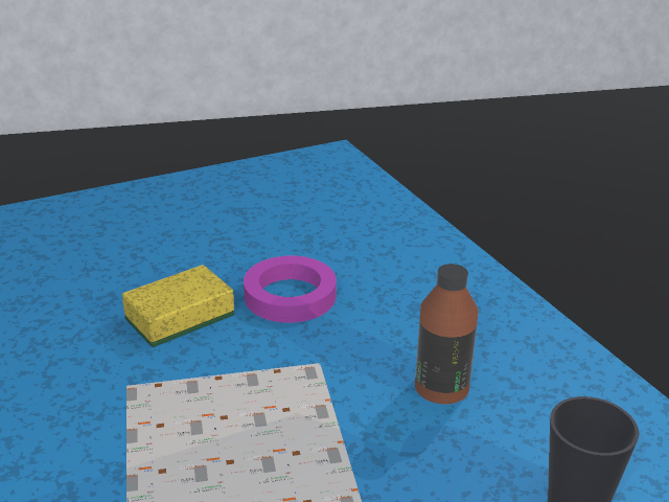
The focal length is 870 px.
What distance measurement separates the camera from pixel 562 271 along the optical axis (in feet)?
9.301

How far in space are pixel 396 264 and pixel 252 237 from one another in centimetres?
20.6

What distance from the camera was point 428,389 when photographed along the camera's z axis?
0.910 metres

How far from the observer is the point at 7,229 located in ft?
3.992

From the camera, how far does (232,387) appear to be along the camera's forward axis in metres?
0.931

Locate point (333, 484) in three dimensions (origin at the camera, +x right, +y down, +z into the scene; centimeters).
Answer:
(0.0, 21.8, 81.3)

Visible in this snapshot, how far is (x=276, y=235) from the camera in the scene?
3.971 ft

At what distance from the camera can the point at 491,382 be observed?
3.097 feet

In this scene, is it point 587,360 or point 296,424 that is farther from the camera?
point 587,360

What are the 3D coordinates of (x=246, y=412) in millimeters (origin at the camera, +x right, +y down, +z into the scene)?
(-91, 166, 897)

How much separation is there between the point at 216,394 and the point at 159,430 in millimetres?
75

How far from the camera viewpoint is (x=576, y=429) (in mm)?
787

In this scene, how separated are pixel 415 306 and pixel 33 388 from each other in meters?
0.447

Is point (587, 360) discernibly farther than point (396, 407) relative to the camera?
Yes

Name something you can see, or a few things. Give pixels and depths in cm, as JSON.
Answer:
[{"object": "cup", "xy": [593, 434], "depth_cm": 78.6}, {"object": "sponge", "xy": [178, 304], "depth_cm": 99.8}, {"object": "bottle", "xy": [446, 338], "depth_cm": 86.9}]

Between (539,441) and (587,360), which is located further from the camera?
(587,360)

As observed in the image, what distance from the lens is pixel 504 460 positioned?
0.843 m

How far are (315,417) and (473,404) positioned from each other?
0.545 feet
